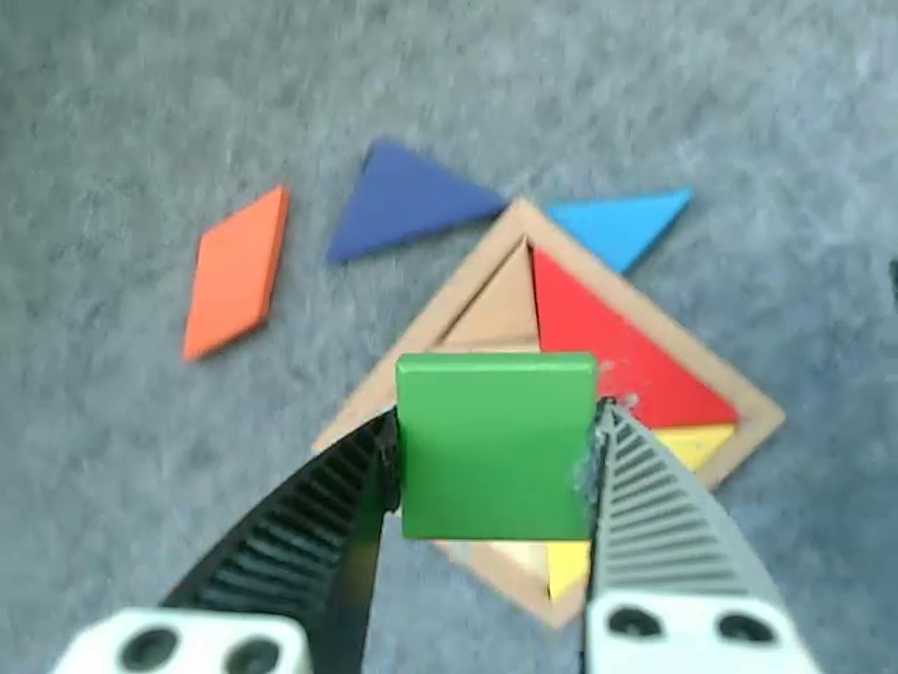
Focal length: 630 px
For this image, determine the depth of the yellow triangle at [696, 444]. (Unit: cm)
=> It's 22.0 centimeters away.
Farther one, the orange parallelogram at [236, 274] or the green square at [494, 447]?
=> The orange parallelogram, it's more distant.
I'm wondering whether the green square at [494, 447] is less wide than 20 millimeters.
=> No.
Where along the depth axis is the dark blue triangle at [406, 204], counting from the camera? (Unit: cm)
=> 20.7 centimeters, roughly.
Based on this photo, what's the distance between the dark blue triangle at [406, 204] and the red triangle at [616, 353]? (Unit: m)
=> Straight line: 0.086 meters.
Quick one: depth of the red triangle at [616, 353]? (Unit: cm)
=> Somewhere near 21.4 centimeters.
